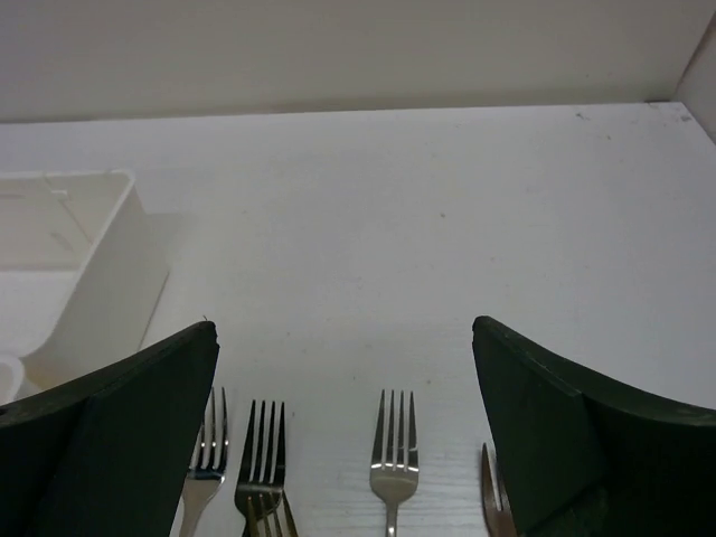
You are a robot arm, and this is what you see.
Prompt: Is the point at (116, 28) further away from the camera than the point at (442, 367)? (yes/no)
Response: Yes.

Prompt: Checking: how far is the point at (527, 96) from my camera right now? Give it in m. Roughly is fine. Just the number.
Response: 0.48

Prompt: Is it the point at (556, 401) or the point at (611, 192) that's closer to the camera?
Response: point at (556, 401)

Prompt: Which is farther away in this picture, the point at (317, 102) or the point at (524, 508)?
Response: point at (317, 102)

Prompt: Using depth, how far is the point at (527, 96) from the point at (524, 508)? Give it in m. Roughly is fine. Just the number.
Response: 0.47

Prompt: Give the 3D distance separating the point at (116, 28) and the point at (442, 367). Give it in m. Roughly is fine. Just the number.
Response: 0.46

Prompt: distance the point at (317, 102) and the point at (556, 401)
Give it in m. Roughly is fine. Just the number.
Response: 0.47

